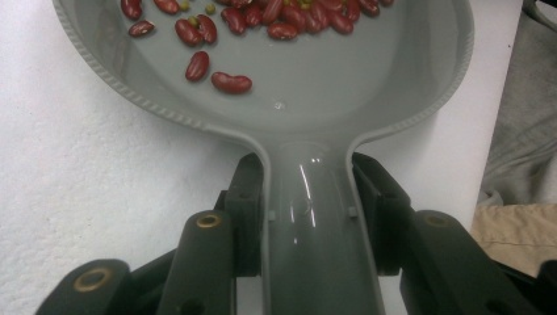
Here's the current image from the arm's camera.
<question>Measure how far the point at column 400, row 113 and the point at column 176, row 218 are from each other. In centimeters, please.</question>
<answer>9.7 cm</answer>
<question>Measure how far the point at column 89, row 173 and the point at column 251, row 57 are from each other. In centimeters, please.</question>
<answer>8.7 cm</answer>
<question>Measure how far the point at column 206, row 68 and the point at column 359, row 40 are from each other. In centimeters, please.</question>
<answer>9.0 cm</answer>
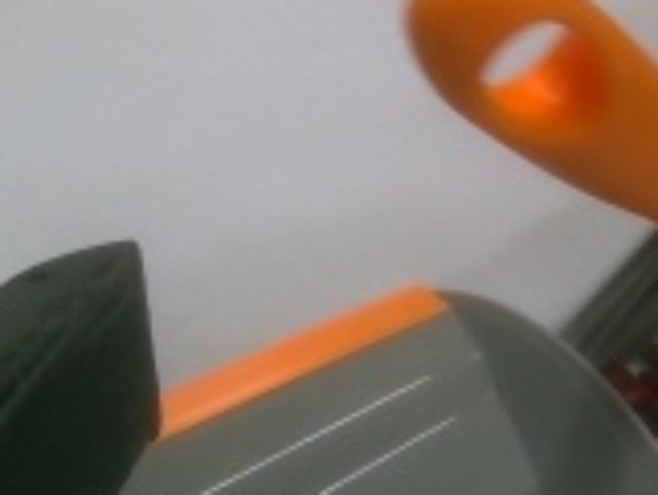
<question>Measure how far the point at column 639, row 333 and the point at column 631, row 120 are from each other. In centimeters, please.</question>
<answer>9.0 cm</answer>
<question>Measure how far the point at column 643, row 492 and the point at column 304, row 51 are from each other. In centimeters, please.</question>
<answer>21.5 cm</answer>
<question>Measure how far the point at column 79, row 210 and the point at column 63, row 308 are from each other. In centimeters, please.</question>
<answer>19.5 cm</answer>
